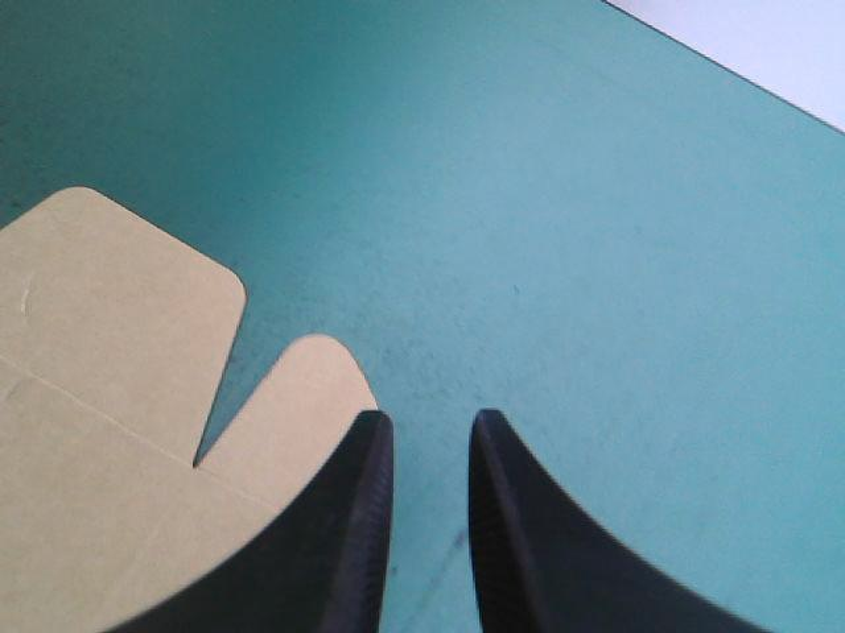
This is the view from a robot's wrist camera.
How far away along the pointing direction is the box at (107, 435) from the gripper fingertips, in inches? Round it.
7
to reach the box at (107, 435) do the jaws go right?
no
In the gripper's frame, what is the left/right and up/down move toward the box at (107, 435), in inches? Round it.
left by 6 and down by 5
